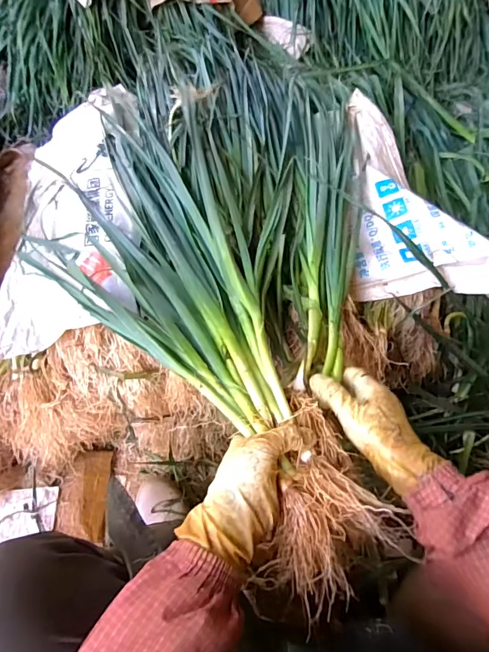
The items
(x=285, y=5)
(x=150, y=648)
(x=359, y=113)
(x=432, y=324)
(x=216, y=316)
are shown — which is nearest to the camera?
(x=150, y=648)

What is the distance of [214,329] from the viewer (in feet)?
1.549

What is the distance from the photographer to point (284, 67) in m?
0.877

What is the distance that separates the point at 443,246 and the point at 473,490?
1.220 feet

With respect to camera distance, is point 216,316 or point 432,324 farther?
point 432,324

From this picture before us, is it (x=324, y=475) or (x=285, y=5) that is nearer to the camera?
(x=324, y=475)

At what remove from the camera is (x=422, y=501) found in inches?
13.50

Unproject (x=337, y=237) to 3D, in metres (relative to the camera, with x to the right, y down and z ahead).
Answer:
(0.128, -0.122, 0.566)

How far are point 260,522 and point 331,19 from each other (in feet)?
3.970

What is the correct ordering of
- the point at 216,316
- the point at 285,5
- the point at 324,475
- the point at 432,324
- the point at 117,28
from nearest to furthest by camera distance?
the point at 324,475 < the point at 216,316 < the point at 432,324 < the point at 117,28 < the point at 285,5

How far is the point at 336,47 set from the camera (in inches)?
41.67

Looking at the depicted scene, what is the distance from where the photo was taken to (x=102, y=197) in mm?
653

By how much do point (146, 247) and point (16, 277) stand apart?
8.54 inches

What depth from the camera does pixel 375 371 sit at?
56.2cm

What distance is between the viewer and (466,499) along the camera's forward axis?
0.319 m

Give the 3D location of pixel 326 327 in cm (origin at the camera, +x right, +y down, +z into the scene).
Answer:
(9.9, 0.2, 49.4)

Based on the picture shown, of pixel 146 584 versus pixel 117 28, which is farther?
pixel 117 28

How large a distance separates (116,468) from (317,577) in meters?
0.477

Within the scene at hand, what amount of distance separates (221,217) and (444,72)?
2.852ft

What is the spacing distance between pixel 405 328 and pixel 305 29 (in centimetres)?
87.6

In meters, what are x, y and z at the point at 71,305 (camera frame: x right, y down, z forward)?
(-0.254, -0.030, 0.599)

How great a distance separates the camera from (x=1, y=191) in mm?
822

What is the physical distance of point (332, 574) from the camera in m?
0.358
